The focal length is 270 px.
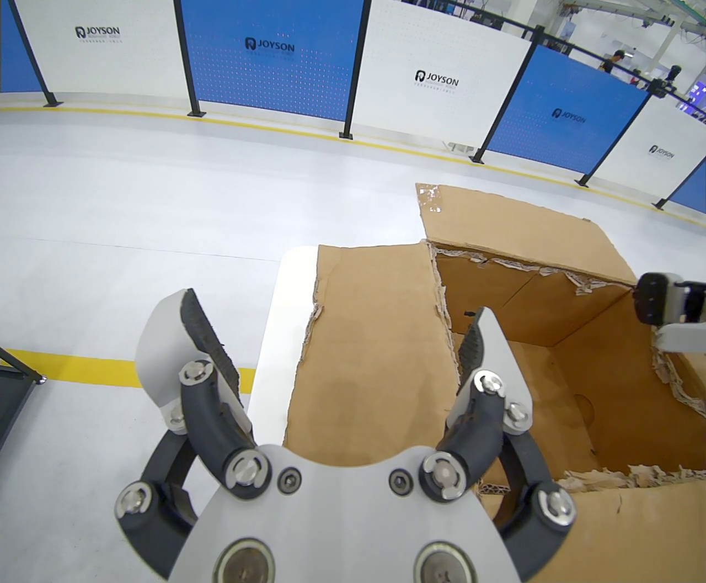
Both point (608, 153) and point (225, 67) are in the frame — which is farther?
point (608, 153)

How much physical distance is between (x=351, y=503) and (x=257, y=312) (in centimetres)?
113.6

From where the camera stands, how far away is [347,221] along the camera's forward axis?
1682mm

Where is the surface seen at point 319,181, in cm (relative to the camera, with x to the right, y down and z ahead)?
(-16.8, -84.8, 192.3)

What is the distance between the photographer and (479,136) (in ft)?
8.409

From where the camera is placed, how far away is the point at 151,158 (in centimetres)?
173.7

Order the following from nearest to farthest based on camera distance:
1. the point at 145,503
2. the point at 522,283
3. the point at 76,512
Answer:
the point at 145,503
the point at 522,283
the point at 76,512

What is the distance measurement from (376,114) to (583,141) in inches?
87.53

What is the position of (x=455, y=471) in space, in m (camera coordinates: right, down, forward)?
(0.030, 0.046, 0.067)

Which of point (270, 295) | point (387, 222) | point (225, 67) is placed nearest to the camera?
point (270, 295)

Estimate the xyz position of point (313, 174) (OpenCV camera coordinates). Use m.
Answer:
(-0.219, -0.927, 1.977)

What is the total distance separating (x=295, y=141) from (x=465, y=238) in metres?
2.453

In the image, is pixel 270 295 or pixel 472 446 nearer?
pixel 472 446

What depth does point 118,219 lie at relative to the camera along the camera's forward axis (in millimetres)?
1331

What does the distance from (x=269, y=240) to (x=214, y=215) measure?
0.375m

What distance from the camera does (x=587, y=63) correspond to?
2.033 m

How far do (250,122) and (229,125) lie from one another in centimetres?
21.4

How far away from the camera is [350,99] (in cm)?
231.6

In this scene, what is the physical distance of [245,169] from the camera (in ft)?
6.091

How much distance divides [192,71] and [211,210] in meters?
1.610

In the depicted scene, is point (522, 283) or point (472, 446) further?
point (522, 283)

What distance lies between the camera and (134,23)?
1.790m

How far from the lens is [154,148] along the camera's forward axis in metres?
1.828
